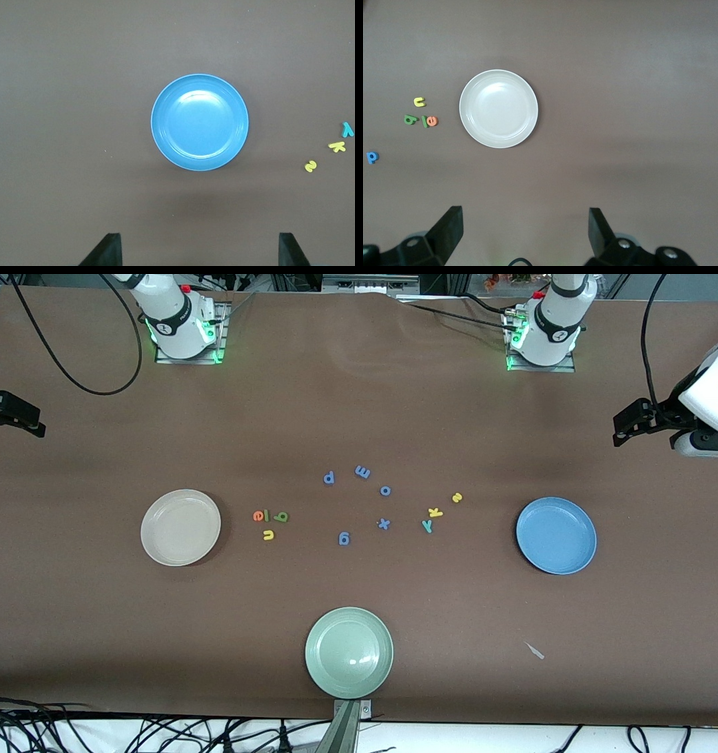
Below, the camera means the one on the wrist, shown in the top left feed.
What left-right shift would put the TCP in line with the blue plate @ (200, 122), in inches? left by 1.1
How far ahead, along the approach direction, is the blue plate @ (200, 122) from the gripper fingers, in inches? 15.8
